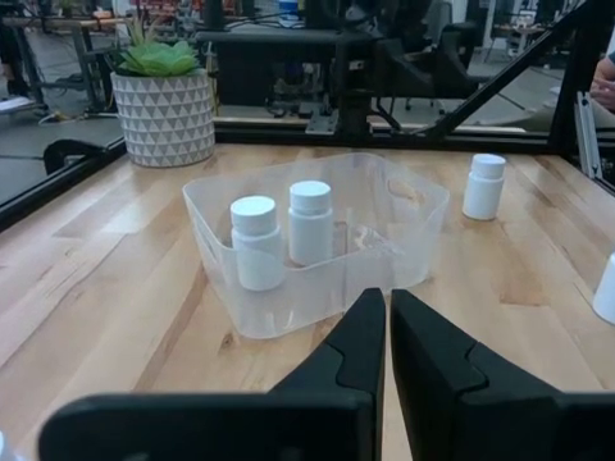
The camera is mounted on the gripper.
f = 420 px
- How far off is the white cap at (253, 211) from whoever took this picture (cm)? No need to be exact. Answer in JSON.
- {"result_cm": 32}
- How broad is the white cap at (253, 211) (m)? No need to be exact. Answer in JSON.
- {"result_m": 0.03}
